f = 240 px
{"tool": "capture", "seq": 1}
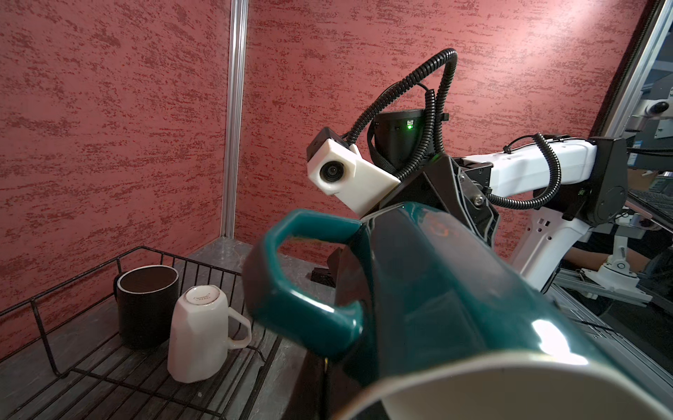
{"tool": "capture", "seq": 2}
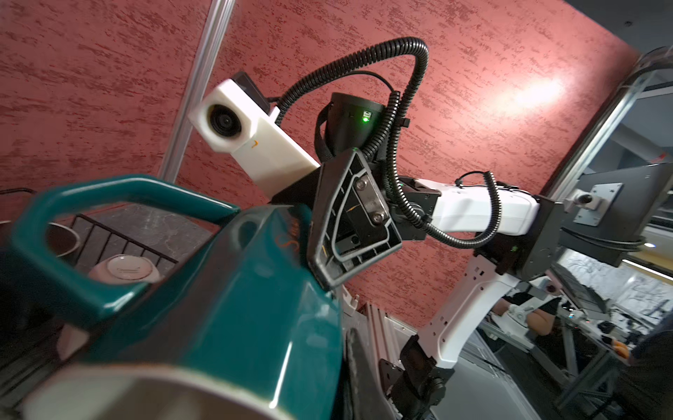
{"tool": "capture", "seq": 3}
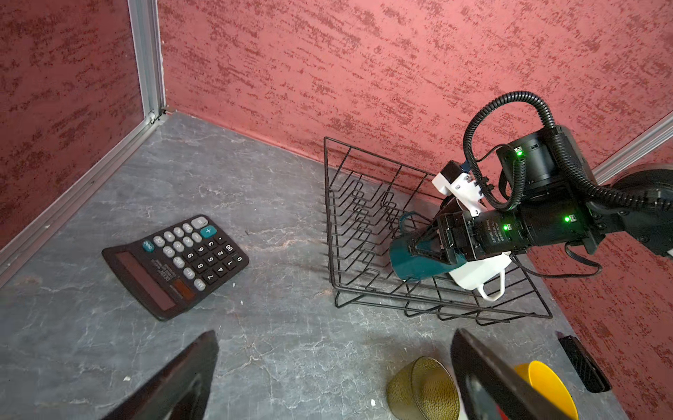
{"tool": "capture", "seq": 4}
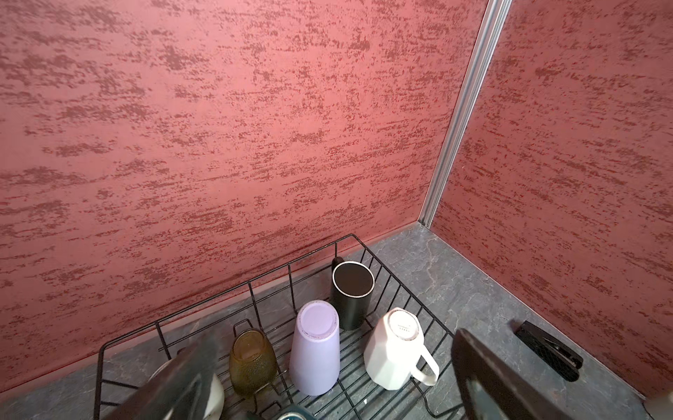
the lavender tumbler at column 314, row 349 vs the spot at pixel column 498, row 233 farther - The spot at pixel column 498, row 233
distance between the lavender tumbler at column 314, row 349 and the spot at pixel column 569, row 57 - 679 mm
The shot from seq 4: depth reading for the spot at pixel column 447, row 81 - 572 mm
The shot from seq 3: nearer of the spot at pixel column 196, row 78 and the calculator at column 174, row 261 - The calculator at column 174, row 261
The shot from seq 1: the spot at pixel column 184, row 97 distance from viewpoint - 584 mm
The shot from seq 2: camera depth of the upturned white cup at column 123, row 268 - 286 mm
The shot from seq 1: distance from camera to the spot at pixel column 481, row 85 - 635 mm
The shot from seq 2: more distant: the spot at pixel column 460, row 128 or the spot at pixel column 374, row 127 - The spot at pixel column 460, row 128
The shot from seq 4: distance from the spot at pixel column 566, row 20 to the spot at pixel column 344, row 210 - 561 mm
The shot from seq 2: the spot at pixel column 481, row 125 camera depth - 659 mm
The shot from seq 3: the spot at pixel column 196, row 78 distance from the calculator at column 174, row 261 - 417 mm
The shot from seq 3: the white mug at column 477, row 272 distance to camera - 494 mm
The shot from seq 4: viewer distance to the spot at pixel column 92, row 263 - 358 mm
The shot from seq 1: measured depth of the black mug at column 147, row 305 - 362 mm
